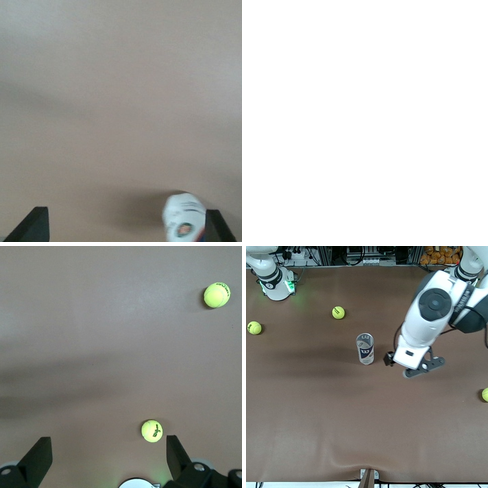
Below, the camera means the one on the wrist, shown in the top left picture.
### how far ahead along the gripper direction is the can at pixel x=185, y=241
That'd be 0.194 metres.

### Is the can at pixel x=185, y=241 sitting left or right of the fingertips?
That's right.

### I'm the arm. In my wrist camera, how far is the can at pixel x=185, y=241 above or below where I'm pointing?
Shift 0.119 metres down to line up.

